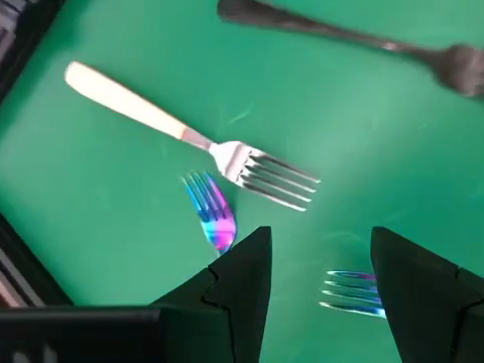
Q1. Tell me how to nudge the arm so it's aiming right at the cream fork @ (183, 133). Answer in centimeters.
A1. 8.5 centimeters left and 1.2 centimeters up.

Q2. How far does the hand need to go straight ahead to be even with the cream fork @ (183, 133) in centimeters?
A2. About 12.6 centimeters.

